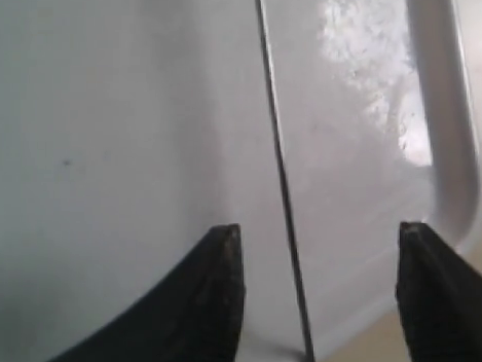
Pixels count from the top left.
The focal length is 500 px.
Q: What is the remaining forward travel for the fingers to reach the tray at (441, 108) in inches? Roughly is fine.
A: Depth-wise, along the approach, the tray at (441, 108) lies in front of the fingers by 4 in.
Q: What's the hand-relative offset to the skewer at (279, 160) in inches? Roughly is fine.
A: Reaching the skewer at (279, 160) means the fingers travel 1 in to the left, 0 in up and 2 in forward.
Q: How much left-right adjustment before the fingers are lined up with the tray at (441, 108) in inches? Roughly is fine.
A: The lateral move that lines the hand up with the tray at (441, 108) is 2 in to the right.
